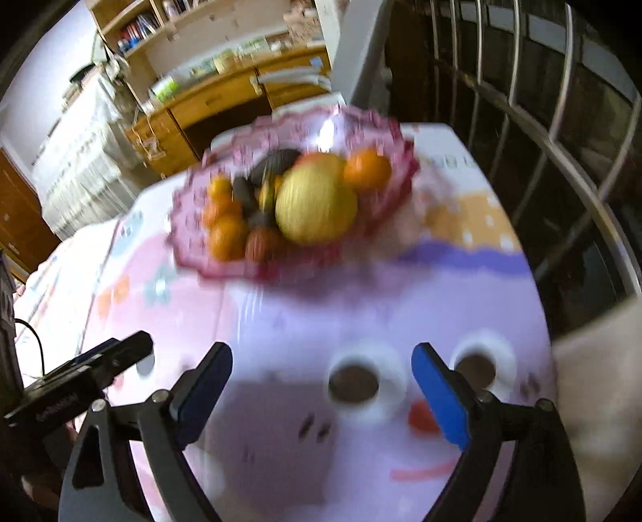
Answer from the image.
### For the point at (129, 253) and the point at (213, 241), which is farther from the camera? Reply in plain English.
Of the point at (129, 253) and the point at (213, 241), the more remote from the camera is the point at (129, 253).

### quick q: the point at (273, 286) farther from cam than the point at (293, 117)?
No

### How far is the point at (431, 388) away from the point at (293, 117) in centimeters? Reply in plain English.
The distance separating the point at (431, 388) and the point at (293, 117) is roughly 35.0 cm.

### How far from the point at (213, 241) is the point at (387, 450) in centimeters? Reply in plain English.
distance from the point at (387, 450) to the point at (213, 241) is roughly 21.6 cm

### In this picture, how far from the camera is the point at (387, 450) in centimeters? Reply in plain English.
Measured from the camera, the point at (387, 450) is 14.9 cm away.

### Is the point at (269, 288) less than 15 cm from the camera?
No

